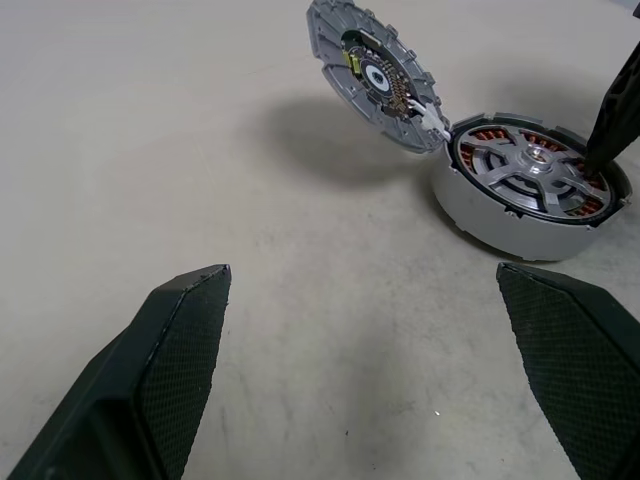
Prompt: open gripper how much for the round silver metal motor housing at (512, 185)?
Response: 83 millimetres

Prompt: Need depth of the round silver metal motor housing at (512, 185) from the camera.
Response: 188 millimetres

